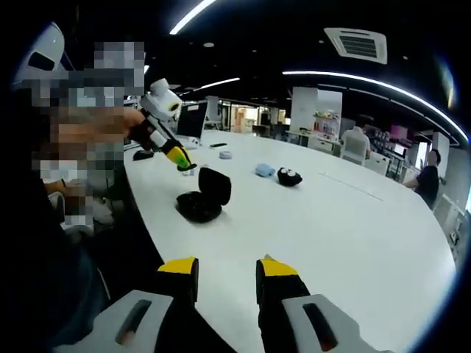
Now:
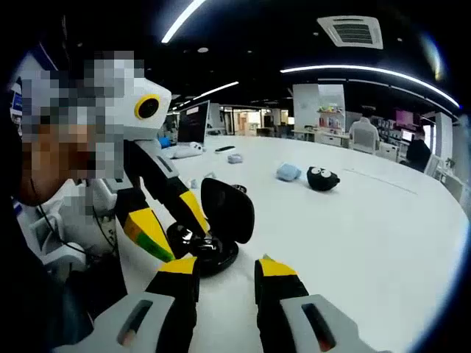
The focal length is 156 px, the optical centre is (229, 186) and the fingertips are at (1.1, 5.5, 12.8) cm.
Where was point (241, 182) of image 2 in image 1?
[227, 174]
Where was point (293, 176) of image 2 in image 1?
[267, 173]
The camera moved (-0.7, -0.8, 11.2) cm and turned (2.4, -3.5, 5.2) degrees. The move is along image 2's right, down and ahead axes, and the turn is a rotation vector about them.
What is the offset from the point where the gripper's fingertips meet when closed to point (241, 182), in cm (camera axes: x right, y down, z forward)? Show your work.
Same point in image 1: (227, 174)
Lens distortion: small
With the camera's turn undone = (227, 174) rotated by (-2.4, 3.5, -5.2) degrees = (236, 180)
Shift in x = 236 - 241 = -5 px, too small to triangulate
Depth ≈ 34.1 cm
Right of the camera = (x - centre x) * depth / focal length = (241 - 229) * 34.1 / 156 = 2.6 cm
Down from the camera = (y - centre y) * depth / focal length = (182 - 186) * 34.1 / 156 = -0.9 cm
Offset = (right, down, depth) - fingertips = (2.6, -0.9, 34.1) - (1.1, 5.5, 12.8) = (1.5, -6.4, 21.3) cm
Would closing now pinch that exact spot? no
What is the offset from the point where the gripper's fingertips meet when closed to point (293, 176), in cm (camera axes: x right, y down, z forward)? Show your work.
Same point in image 1: (267, 173)
Lens distortion: too large to triangulate
Depth ≈ 32.3 cm
Right of the camera ≈ 14.0 cm
Down from the camera ≈ -2.2 cm
Offset = (right, down, depth) - fingertips = (14.0, -2.2, 32.3) - (1.1, 5.5, 12.8) = (12.9, -7.7, 19.5) cm
Would closing now pinch that exact spot? no
